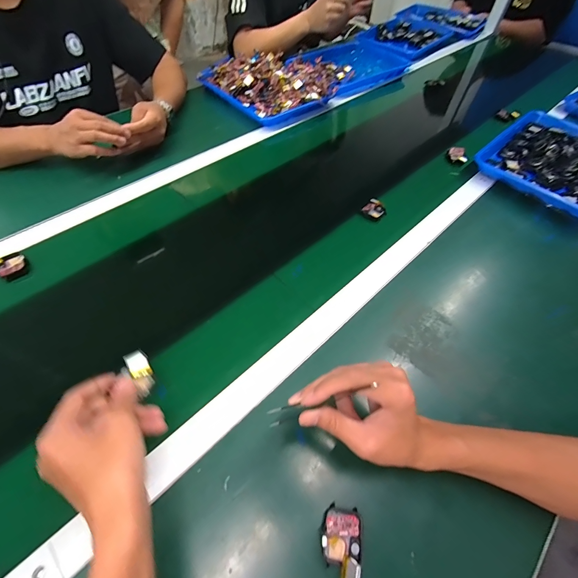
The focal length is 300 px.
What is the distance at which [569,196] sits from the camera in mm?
582

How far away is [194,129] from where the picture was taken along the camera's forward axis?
0.72 metres

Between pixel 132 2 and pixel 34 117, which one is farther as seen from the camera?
pixel 132 2

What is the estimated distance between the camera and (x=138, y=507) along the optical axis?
242mm

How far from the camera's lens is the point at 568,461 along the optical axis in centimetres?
29.4

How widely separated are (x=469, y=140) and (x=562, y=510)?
90.6 cm

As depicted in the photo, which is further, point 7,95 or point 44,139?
point 7,95

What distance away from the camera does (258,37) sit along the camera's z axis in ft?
3.04

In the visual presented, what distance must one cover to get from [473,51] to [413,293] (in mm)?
1182

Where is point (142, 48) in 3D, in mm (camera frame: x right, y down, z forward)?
(-395, -648, 821)

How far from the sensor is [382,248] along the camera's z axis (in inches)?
21.53

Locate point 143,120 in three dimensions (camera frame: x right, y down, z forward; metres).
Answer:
(-0.284, -0.328, 0.594)

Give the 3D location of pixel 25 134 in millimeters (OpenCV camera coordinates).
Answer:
(-488, -287, 562)

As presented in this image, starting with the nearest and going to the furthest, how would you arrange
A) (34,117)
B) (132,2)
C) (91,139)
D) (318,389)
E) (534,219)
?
(318,389) → (91,139) → (534,219) → (34,117) → (132,2)

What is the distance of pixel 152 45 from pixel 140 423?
38.79 inches

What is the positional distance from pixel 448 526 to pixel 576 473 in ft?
0.42

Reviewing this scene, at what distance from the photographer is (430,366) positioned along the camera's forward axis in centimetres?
40.5

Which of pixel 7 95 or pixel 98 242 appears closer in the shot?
pixel 7 95

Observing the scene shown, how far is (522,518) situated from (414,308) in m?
0.63

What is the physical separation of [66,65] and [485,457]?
105.0 centimetres

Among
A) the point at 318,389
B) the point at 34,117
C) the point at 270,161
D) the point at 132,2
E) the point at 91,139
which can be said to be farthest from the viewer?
the point at 270,161

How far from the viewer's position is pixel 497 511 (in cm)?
31.1

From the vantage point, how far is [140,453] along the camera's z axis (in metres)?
0.27
